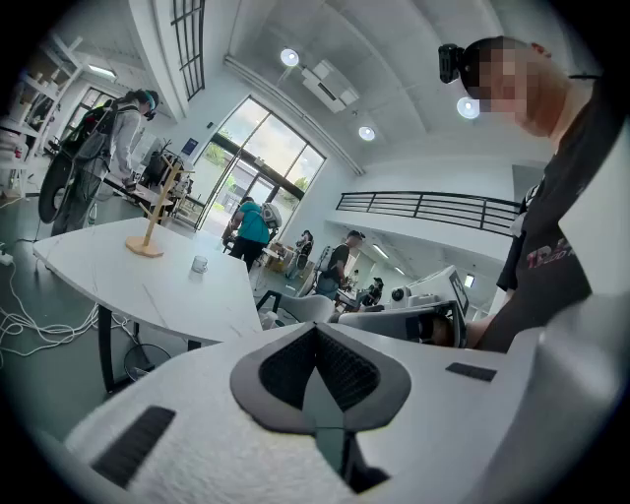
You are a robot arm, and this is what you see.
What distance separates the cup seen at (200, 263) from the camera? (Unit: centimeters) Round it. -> 50cm.
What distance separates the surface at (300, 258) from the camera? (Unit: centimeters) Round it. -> 451cm.
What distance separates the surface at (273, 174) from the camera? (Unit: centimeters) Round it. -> 444cm.
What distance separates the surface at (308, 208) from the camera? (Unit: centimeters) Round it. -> 516cm.
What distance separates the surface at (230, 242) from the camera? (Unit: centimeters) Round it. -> 256cm.
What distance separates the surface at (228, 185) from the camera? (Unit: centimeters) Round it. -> 392cm.
